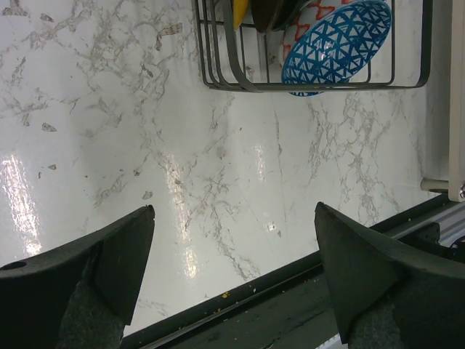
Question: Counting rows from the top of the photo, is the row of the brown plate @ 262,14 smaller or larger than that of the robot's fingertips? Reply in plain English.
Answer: The row number is smaller for the brown plate @ 262,14.

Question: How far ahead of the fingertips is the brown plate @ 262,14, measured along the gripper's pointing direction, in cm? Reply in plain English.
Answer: The approach-axis offset between the TCP and the brown plate @ 262,14 is 18.6cm.

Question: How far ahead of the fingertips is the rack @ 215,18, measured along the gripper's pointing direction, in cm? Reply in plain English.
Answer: The approach-axis offset between the TCP and the rack @ 215,18 is 24.1cm.

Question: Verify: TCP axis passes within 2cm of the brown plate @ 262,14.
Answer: No.

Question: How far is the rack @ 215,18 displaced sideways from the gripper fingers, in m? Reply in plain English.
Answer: Measured left/right from the fingertips, the rack @ 215,18 sits 0.021m left.

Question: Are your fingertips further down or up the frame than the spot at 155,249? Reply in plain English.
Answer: In the frame, the fingertips appear further up.

